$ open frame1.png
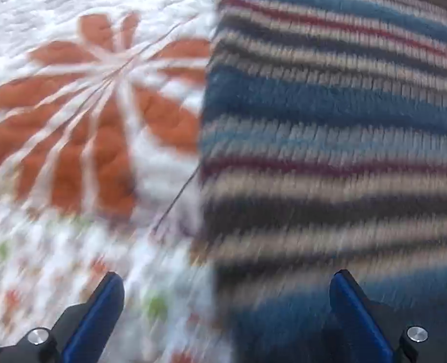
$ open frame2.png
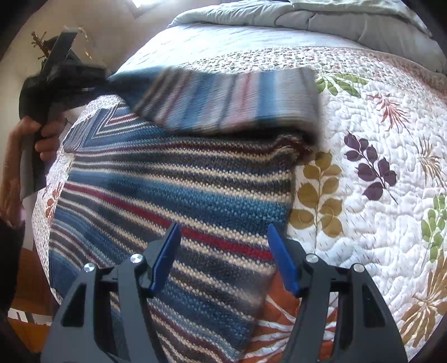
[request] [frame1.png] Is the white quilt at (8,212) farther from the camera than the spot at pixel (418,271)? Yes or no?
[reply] yes
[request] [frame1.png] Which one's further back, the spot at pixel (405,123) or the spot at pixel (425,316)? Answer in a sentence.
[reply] Measured from the camera, the farther of the spot at pixel (405,123) and the spot at pixel (425,316) is the spot at pixel (405,123).
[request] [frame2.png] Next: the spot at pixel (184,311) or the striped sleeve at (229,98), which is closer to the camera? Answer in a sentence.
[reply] Looking at the spot at pixel (184,311) and the striped sleeve at (229,98), what sits nearer the lens is the spot at pixel (184,311).
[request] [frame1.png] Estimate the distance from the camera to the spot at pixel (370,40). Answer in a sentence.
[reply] The spot at pixel (370,40) has a depth from the camera of 0.172m.
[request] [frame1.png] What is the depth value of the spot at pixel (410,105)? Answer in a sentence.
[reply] From the lens, the spot at pixel (410,105) is about 0.155m away.
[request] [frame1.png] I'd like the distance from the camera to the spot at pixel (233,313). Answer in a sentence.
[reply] As far as I can tell, the spot at pixel (233,313) is 0.125m from the camera.
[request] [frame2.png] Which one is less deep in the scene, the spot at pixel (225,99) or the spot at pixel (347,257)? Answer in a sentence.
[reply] For the spot at pixel (225,99) versus the spot at pixel (347,257), closer to the camera is the spot at pixel (347,257).
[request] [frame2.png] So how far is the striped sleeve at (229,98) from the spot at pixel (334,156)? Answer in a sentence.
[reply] The distance of the striped sleeve at (229,98) from the spot at pixel (334,156) is about 0.151m.
